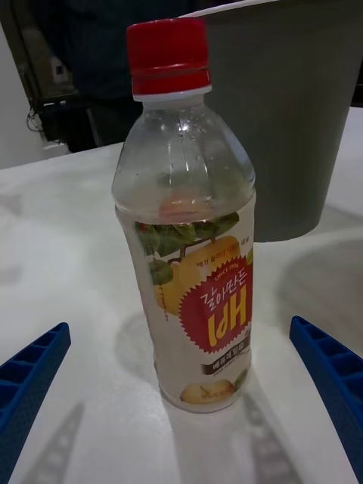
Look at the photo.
Input: How far into the scene is the bottle at column 184, row 199, counting from the camera, in metres? Tell me briefly.
Output: Looks like 0.116 m.
Input: How wide should I open the fingers to get around the bottle at column 184, row 199, in metres? Tell me briefly.
Output: Around 0.061 m, I'd say.
